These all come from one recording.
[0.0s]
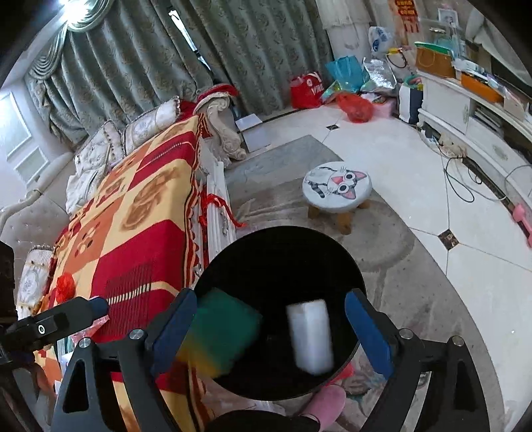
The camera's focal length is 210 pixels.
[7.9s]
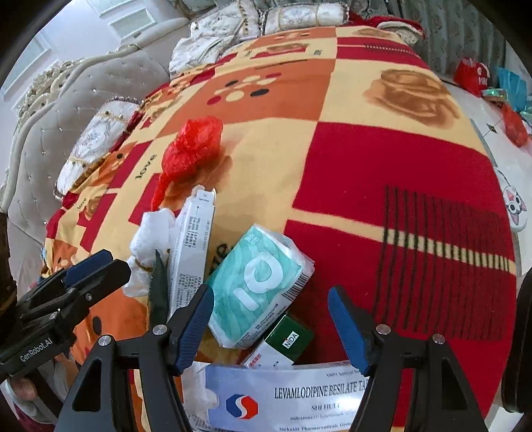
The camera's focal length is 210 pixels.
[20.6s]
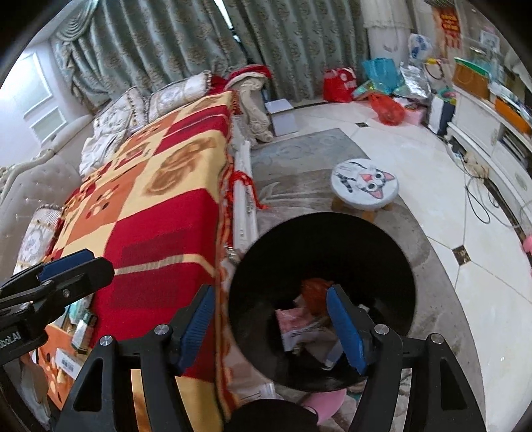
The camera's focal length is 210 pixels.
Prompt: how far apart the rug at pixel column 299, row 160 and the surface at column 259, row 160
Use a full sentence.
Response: Measured in 3D, the distance from the rug at pixel column 299, row 160 to the surface at column 259, row 160 is 25.8 centimeters.

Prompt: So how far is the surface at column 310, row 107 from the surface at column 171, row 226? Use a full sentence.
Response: As the crow flies, the surface at column 310, row 107 to the surface at column 171, row 226 is 182.3 centimeters.

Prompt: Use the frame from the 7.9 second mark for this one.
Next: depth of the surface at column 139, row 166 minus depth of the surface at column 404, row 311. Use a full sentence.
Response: Along the optical axis, the surface at column 139, row 166 is offset behind the surface at column 404, row 311 by 20.7 centimeters.

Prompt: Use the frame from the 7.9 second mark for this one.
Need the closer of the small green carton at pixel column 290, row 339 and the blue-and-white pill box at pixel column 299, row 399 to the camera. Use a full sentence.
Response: Of the small green carton at pixel column 290, row 339 and the blue-and-white pill box at pixel column 299, row 399, the one in front from the camera's view is the blue-and-white pill box.

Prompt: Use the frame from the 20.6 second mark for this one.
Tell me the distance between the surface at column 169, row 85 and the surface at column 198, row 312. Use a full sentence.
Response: The 3D distance between the surface at column 169, row 85 and the surface at column 198, row 312 comes to 200.4 centimeters.

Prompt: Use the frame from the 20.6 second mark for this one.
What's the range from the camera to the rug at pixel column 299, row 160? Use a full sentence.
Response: The camera depth at the rug at pixel column 299, row 160 is 111.0 centimeters.

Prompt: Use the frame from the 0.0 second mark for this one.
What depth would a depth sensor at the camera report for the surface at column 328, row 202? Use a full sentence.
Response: The distance between the lens and the surface at column 328, row 202 is 68.0 centimeters.

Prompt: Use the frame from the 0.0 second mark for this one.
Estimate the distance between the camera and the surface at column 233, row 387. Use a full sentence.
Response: The surface at column 233, row 387 lies at roughly 15.9 centimeters from the camera.

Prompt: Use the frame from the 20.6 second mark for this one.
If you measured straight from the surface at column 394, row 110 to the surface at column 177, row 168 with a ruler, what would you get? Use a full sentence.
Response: The actual distance between the surface at column 394, row 110 and the surface at column 177, row 168 is close to 156.3 centimeters.

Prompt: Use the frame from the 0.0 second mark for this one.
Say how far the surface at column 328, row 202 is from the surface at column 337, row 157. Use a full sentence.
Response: The real-world distance between the surface at column 328, row 202 and the surface at column 337, row 157 is approximately 56.0 centimeters.

